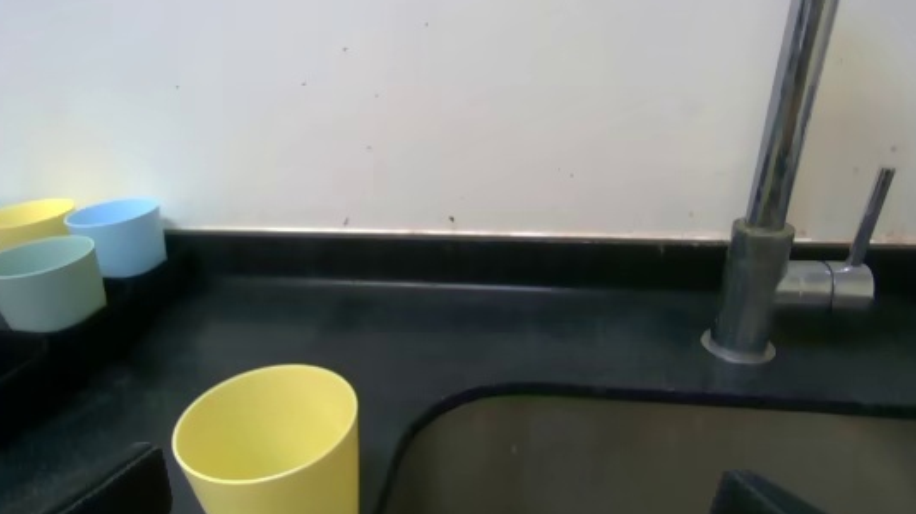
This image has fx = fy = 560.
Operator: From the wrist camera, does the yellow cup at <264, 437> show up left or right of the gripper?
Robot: Pretty sure it's left.
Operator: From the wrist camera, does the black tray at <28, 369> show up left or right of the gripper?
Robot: Pretty sure it's left.
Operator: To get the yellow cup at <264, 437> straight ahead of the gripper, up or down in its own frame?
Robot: Shift down.
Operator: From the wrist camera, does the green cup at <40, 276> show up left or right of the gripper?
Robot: Pretty sure it's left.
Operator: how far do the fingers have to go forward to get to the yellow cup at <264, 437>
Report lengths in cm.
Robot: Around 13.4 centimeters to go.
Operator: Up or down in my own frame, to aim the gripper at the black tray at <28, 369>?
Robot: Move the gripper down.
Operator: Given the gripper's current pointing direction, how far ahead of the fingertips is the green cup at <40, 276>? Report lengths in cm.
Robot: About 27.9 centimeters.
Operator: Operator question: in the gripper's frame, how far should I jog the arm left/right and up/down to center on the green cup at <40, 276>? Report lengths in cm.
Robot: Shift 29.3 centimeters left and 10.8 centimeters down.
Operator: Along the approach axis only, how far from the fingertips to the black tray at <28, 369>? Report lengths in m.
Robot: The black tray at <28, 369> is 0.228 meters ahead.
